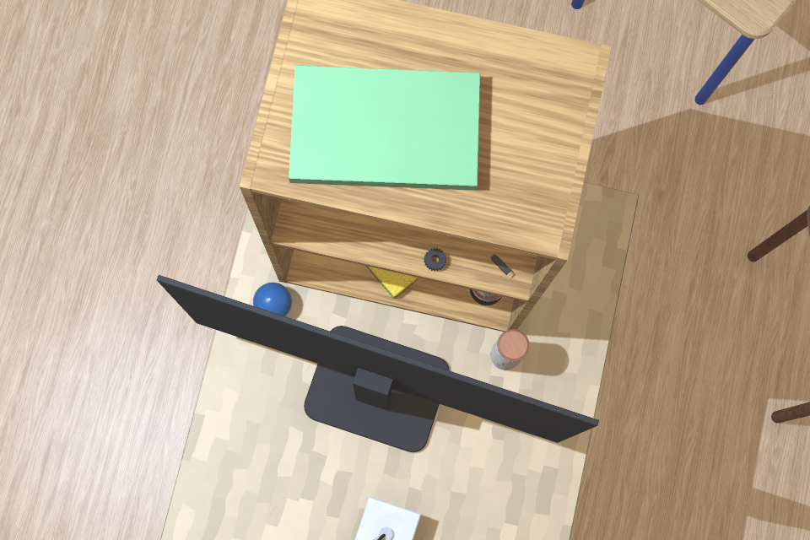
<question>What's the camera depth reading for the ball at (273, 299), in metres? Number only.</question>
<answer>2.13</answer>
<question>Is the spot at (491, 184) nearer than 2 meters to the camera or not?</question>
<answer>yes</answer>
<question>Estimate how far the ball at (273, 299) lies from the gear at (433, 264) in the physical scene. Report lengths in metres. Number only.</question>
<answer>0.38</answer>
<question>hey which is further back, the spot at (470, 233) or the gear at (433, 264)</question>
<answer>gear at (433, 264)</answer>
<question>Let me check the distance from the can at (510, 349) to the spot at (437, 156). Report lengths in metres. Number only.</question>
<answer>0.57</answer>
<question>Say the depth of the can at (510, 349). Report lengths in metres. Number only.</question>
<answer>2.06</answer>
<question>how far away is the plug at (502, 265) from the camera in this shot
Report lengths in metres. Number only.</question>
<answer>1.88</answer>
